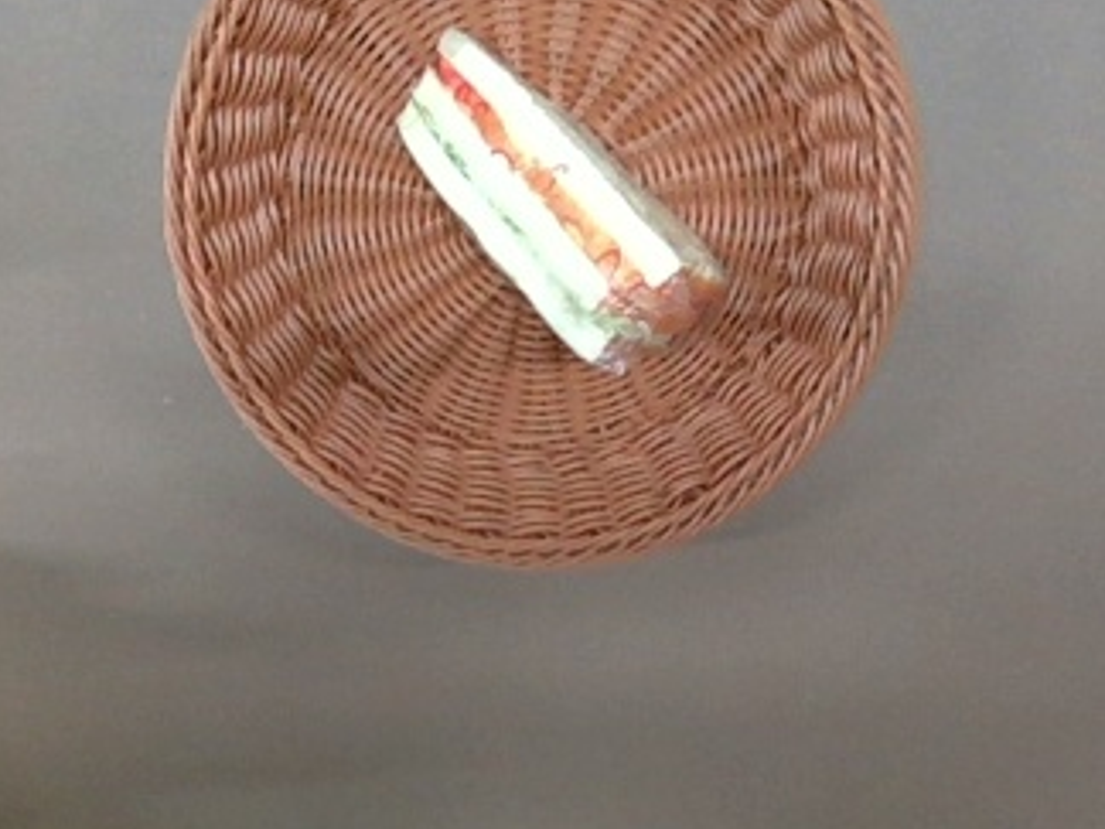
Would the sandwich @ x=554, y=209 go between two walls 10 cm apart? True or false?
true
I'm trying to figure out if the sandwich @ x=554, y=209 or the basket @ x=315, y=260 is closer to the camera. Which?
sandwich
